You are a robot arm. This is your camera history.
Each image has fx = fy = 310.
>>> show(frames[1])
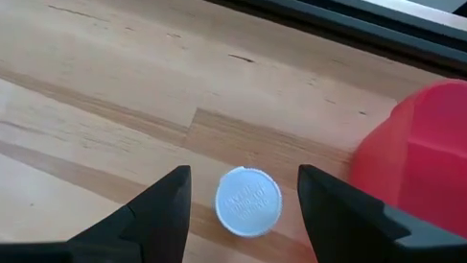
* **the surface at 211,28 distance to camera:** 0.200 meters
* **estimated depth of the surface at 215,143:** 0.187 meters
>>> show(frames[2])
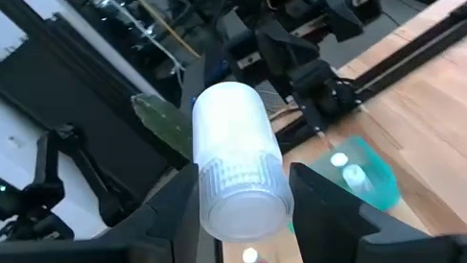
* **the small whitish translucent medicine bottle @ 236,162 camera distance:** 0.106 meters
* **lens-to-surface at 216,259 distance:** 0.660 meters
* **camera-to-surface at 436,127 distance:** 0.551 meters
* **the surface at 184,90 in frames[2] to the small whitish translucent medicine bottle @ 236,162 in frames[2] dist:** 1.268 meters
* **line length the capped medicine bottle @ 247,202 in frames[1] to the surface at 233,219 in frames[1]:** 0.008 meters
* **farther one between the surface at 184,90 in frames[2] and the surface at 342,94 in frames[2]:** The surface at 184,90 in frames[2]
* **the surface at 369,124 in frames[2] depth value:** 0.653 meters
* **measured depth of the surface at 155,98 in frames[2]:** 0.568 meters
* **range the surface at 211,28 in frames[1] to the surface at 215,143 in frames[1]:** 0.075 meters
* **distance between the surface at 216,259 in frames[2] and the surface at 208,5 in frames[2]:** 3.356 meters
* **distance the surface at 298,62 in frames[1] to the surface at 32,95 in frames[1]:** 0.170 meters
